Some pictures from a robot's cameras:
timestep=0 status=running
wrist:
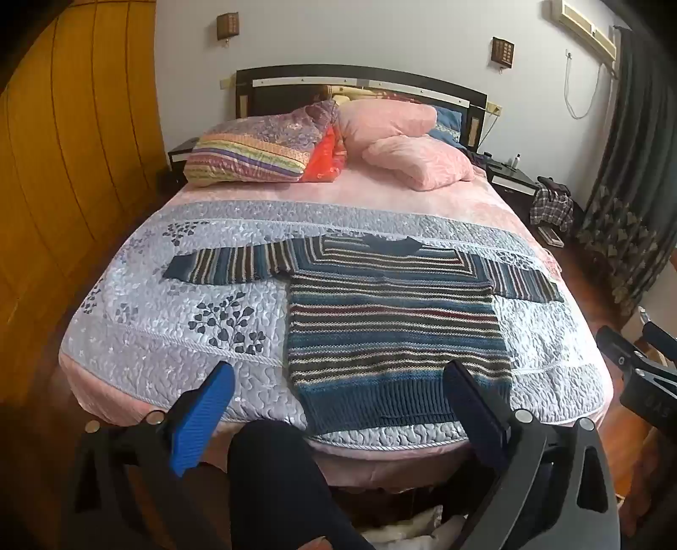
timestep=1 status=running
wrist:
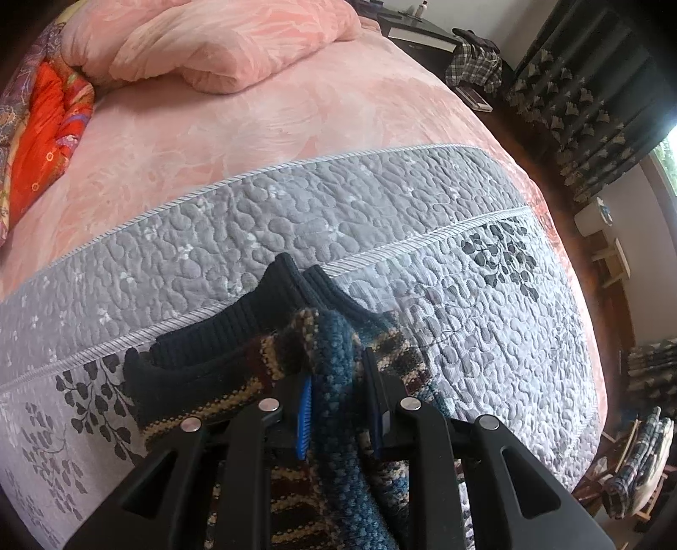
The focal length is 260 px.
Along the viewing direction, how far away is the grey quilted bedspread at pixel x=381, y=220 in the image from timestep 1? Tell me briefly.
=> 0.31 metres from the camera.
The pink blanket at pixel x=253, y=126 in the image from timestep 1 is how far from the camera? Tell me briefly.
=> Estimated at 0.33 metres.
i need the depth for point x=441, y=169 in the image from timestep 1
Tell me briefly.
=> It's 0.36 metres away.
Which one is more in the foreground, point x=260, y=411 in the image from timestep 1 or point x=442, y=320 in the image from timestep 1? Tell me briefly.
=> It's point x=260, y=411 in the image from timestep 1.
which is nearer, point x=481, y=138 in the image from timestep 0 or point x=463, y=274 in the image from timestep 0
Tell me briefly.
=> Should be point x=463, y=274 in the image from timestep 0.
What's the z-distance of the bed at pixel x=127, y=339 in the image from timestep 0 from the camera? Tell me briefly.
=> 0.47 metres, roughly.
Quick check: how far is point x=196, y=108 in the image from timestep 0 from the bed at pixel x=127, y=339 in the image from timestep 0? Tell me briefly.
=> About 2.14 metres, straight-line.
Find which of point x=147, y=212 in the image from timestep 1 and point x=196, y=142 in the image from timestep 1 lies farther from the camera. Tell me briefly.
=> Point x=196, y=142 in the image from timestep 1 is further.
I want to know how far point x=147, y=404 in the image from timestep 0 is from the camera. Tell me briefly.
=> Estimated at 0.38 metres.
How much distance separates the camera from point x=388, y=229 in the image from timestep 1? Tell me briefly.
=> About 0.31 metres from the camera.
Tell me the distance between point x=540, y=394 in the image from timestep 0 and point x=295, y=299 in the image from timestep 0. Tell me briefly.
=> About 0.62 metres.
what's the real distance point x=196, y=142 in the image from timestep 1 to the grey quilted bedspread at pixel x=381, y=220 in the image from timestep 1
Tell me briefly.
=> About 0.30 metres apart.
